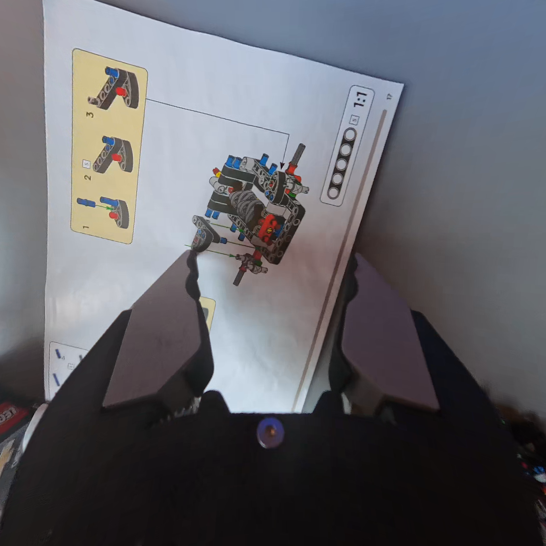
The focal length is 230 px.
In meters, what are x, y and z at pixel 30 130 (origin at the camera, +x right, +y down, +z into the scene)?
(-0.149, -0.087, 0.140)

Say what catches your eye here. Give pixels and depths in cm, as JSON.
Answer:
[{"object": "open instruction booklet", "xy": [206, 118], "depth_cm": 13.2}]

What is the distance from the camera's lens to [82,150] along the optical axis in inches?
5.43

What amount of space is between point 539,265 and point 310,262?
144 millimetres

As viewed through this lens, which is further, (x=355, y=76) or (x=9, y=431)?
(x=9, y=431)

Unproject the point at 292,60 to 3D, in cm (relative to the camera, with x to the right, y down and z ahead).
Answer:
(1.1, -11.5, 12.5)

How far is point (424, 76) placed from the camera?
12.6cm

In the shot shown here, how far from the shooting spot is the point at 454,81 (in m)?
0.126

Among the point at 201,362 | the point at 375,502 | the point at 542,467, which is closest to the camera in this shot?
the point at 375,502

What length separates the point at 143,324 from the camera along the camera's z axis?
8.1cm

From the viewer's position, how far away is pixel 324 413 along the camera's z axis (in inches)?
2.20

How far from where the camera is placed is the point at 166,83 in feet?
0.422

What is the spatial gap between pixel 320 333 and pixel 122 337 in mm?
117

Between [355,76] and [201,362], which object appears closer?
[201,362]

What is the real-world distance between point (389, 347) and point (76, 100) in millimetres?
203

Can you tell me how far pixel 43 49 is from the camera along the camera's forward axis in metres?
0.131

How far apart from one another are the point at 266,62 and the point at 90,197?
0.431 feet

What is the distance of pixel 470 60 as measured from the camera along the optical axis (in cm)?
12.4
